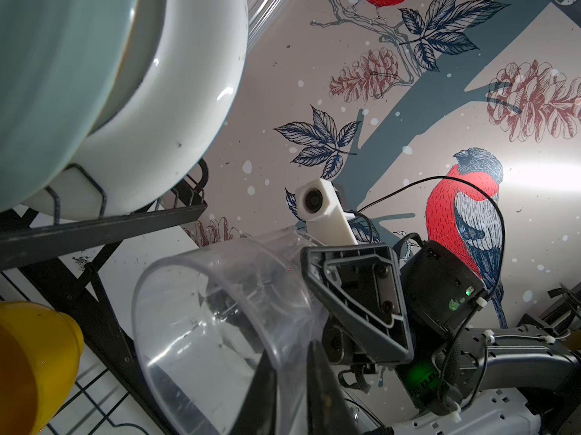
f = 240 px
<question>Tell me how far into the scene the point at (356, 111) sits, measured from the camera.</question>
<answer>61.0 centimetres</answer>
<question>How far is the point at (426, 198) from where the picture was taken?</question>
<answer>59.8 centimetres</answer>
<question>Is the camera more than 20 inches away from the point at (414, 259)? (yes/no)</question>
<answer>no</answer>
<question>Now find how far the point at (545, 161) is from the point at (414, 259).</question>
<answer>57.0 centimetres</answer>
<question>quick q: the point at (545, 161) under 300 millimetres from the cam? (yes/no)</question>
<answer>no</answer>
